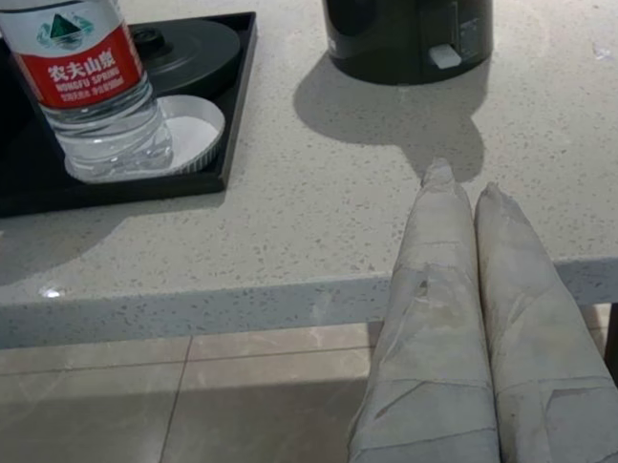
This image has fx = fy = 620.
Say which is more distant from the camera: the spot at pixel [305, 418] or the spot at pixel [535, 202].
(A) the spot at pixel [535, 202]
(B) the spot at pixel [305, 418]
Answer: B
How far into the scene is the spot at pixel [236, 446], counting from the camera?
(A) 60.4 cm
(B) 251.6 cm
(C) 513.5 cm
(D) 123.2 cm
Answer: D
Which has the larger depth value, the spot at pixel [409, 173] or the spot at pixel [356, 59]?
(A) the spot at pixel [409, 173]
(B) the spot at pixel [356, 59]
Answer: B
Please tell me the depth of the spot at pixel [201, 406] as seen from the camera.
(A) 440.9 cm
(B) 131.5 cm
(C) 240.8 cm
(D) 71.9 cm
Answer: B
